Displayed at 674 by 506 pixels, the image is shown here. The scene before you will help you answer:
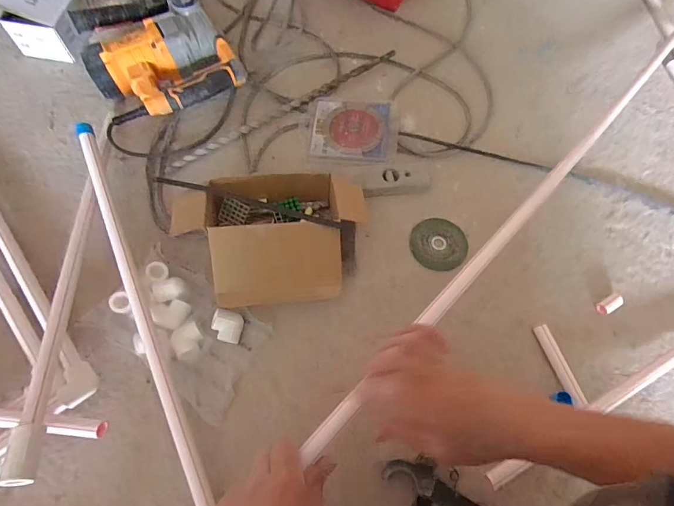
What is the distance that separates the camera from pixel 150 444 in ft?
1.710

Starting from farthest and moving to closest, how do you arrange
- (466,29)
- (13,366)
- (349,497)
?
1. (466,29)
2. (13,366)
3. (349,497)

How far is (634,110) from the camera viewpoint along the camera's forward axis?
785mm

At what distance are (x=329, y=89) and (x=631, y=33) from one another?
699 millimetres

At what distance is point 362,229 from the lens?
64.9 cm

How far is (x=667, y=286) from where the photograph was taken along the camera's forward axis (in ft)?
2.031

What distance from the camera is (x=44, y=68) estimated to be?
0.815m

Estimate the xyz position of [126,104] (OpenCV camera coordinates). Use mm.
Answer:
(-377, -266, 765)

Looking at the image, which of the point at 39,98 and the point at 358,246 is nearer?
the point at 358,246

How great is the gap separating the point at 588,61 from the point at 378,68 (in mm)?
469

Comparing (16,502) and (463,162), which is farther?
(463,162)

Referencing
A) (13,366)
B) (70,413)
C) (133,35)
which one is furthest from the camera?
(133,35)

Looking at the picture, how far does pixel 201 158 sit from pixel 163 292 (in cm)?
24.8

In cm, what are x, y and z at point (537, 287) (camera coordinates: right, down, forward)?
(31.6, 5.5, 61.4)

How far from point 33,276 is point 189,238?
21.3cm

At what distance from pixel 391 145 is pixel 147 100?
406mm

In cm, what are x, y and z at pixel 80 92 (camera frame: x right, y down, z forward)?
(-46.7, -29.2, 78.4)

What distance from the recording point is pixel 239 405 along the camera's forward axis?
549 mm

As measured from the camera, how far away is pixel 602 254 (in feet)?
2.108

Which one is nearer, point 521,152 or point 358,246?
point 358,246

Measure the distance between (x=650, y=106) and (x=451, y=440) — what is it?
0.839 m

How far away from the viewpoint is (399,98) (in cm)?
77.6

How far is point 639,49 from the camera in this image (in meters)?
0.849
